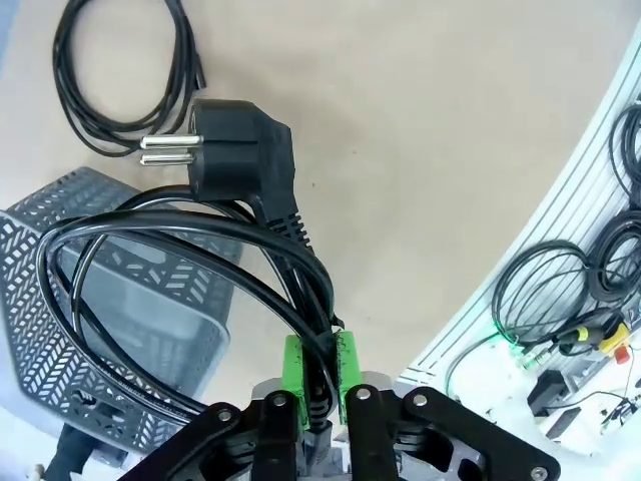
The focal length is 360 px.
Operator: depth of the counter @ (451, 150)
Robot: 31.0 cm.
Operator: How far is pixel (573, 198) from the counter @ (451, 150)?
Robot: 34.5 cm.
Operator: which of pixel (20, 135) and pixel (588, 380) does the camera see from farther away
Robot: Pixel (588, 380).
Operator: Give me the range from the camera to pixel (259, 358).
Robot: 44.6 cm.
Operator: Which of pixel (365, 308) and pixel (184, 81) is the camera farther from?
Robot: Pixel (365, 308).
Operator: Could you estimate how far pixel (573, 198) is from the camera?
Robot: 48.9 cm.
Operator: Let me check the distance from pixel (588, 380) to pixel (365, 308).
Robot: 79.0 cm.
